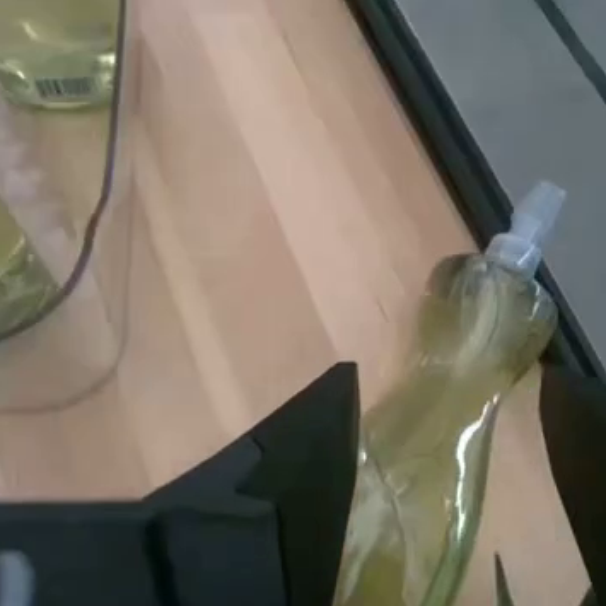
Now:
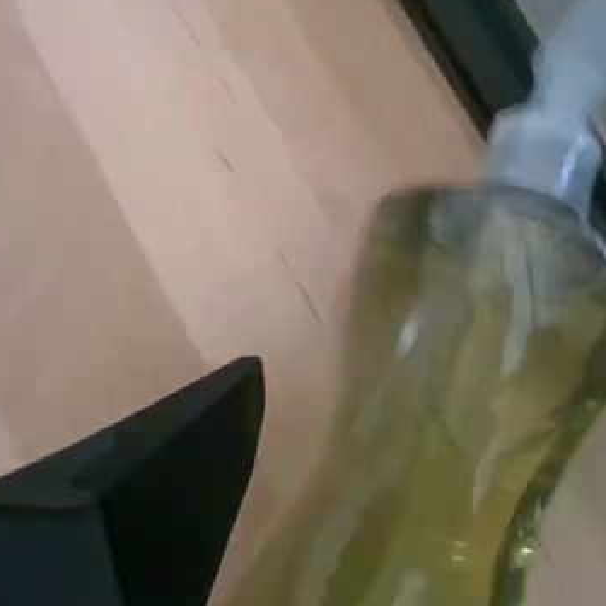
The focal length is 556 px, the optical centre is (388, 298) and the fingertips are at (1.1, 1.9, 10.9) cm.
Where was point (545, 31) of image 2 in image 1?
[513, 201]
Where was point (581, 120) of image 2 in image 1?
[532, 239]
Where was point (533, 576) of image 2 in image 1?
[488, 478]
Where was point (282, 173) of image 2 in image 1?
[372, 242]
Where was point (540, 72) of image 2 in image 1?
[514, 219]
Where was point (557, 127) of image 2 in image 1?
[521, 241]
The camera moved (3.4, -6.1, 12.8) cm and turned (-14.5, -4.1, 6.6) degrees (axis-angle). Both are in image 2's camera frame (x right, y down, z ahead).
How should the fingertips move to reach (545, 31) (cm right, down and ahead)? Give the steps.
Match in image 1: (513, 201)
Lens distortion: small
Corrected for the turn = (513, 201) rotated by (14.5, 4.1, -6.6) degrees = (546, 24)
Shift in y = 24 - 31 = -7 px, too small to triangulate
Depth by eye ≈ 16.4 cm
Right of the camera = (x - centre x) * depth / focal length = (545 - 388) * 16.4 / 556 = 4.6 cm
Down from the camera = (y - centre y) * depth / focal length = (31 - 298) * 16.4 / 556 = -7.9 cm
Offset = (right, down, depth) - fingertips = (4.6, -7.9, 16.4) - (1.1, 1.9, 10.9) = (3.5, -9.8, 5.5) cm
Would closing now pinch that exact spot? no
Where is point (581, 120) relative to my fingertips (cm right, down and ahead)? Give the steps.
Match in image 1: (532, 239)
Lens distortion: too large to triangulate
Depth by eye ≈ 14.9 cm
Right of the camera = (x - centre x) * depth / focal length = (581 - 388) * 14.9 / 556 = 5.2 cm
Down from the camera = (y - centre y) * depth / focal length = (120 - 298) * 14.9 / 556 = -4.8 cm
Offset = (right, down, depth) - fingertips = (5.2, -4.8, 14.9) - (1.1, 1.9, 10.9) = (4.1, -6.7, 4.0) cm
Would closing now pinch that exact spot? no
